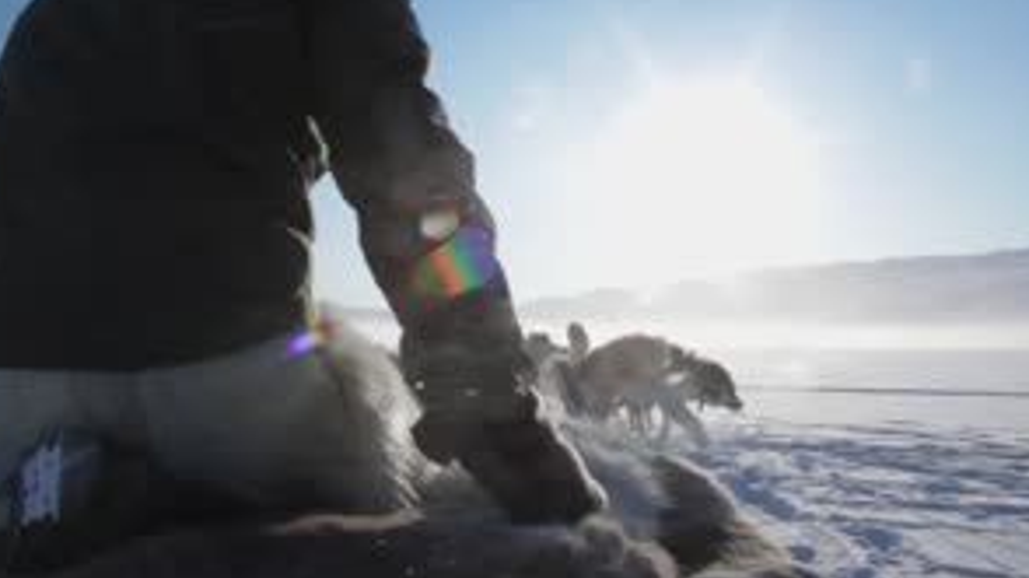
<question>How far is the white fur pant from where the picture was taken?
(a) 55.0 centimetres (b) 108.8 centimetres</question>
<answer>b</answer>
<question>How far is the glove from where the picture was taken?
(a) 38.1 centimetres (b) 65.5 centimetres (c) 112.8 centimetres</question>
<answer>c</answer>
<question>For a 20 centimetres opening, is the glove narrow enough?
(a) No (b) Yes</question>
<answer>b</answer>
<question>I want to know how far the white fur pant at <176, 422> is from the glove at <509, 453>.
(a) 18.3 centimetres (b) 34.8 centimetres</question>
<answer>b</answer>
